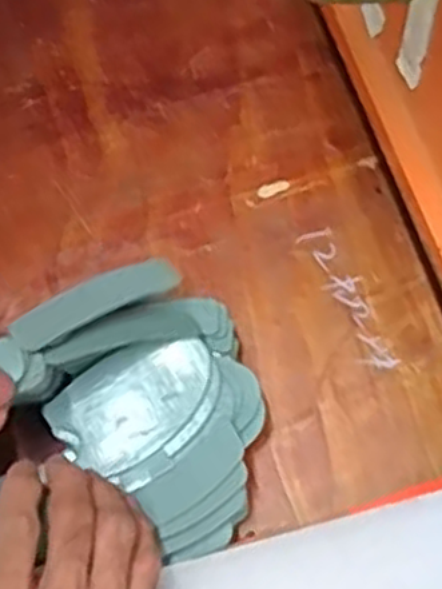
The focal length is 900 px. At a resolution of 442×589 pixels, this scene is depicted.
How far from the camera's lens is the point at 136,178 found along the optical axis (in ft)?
1.92

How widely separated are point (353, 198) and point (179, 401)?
0.18 m

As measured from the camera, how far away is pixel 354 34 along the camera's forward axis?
0.48m

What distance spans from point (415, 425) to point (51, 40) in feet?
1.16

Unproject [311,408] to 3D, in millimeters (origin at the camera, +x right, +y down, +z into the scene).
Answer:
(53, 64, 534)

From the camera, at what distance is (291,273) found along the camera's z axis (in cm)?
56.3

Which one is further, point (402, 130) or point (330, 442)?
point (330, 442)

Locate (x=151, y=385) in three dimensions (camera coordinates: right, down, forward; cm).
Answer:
(-3.6, 4.6, 48.9)

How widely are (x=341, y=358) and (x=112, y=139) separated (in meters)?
0.21

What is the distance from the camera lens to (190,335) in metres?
0.50

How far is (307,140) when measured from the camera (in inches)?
23.21

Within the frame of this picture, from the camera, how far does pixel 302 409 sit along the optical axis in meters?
0.54

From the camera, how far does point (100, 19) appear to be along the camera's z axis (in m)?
0.63

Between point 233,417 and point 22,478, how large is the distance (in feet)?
0.37

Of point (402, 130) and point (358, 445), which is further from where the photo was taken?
point (358, 445)

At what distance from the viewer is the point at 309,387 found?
53.8cm

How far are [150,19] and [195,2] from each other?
35 mm

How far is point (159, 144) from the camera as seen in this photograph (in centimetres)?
59.3

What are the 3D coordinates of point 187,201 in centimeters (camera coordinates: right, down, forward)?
(-2.1, -6.1, 57.6)

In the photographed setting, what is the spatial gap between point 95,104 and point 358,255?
0.20m
